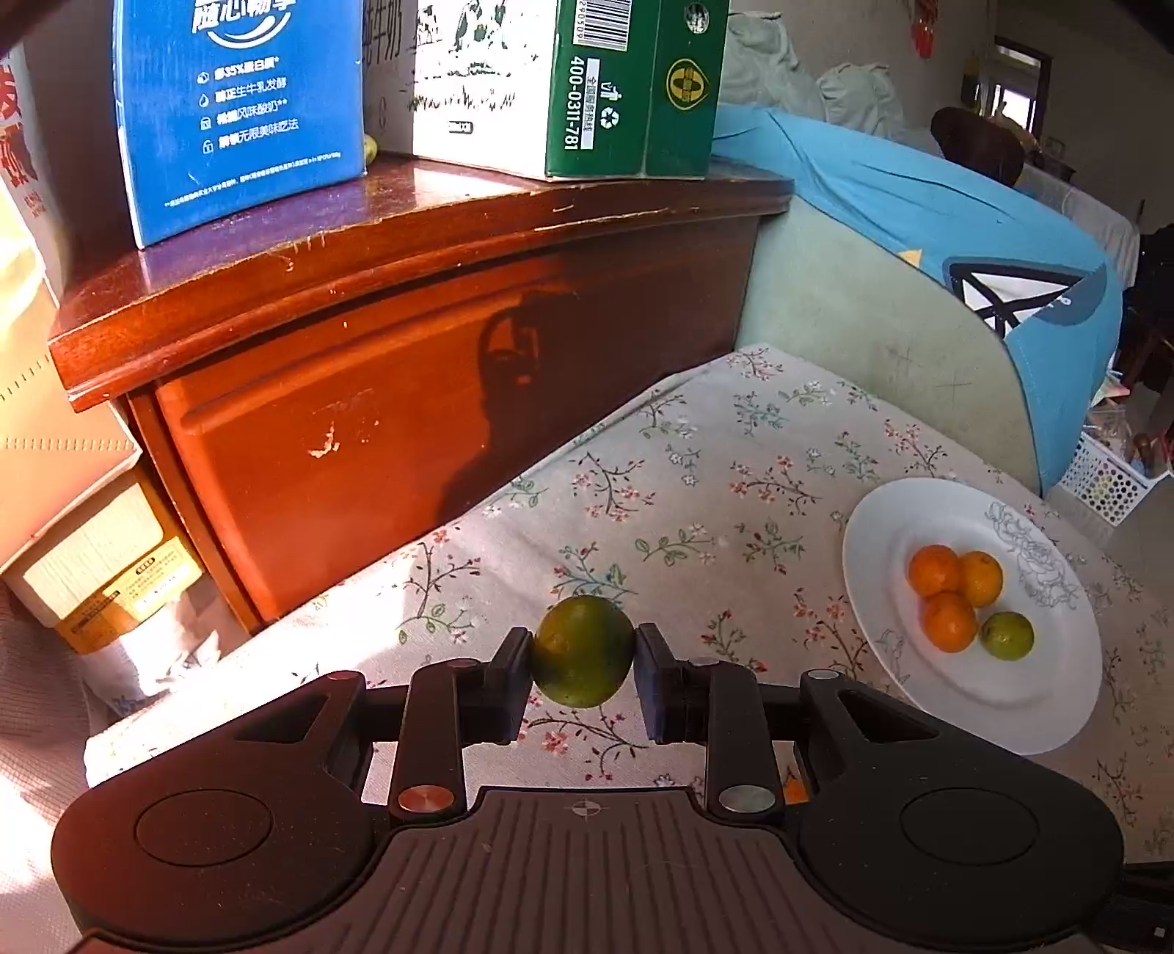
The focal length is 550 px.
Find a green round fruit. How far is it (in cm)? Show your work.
Location: (585, 643)
Opposite edges: (560, 705), (603, 598)
Apparent size = sqrt((603 - 560)^2 + (705 - 598)^2) = 115 px
Actual size ≈ 3.2 cm
Depth = focal length * actual size / apparent size = 550 * 3.2 / 115 = 15.3 cm
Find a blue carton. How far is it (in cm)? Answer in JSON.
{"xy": [238, 100], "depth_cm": 16.6}
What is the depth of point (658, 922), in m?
0.040
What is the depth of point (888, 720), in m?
0.076
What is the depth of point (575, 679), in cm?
14.1
